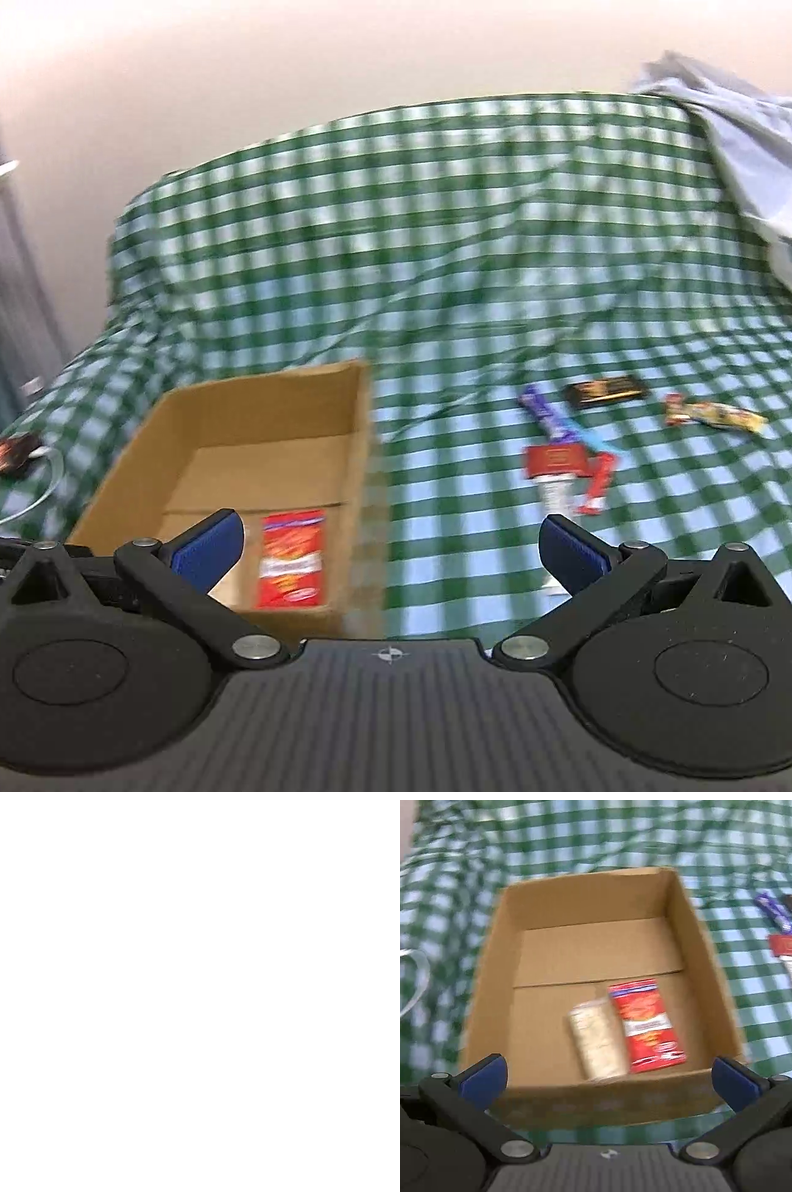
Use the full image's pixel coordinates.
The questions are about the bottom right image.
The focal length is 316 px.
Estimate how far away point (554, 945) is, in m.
0.53
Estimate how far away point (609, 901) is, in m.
0.52
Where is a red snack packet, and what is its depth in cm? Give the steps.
Pixel: (648, 1026)
Edges: (624, 1030), (668, 1018)
Apparent size = sqrt((668 - 624)**2 + (1030 - 1018)**2) = 46 px
True size ~ 6.1 cm
Distance from the camera = focal length * true size / apparent size = 316 * 6.1 / 46 = 41.9 cm
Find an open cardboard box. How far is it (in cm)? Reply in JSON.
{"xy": [697, 935], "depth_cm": 40.2}
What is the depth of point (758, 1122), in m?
0.07
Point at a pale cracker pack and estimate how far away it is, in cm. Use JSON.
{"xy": [598, 1041], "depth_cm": 37.6}
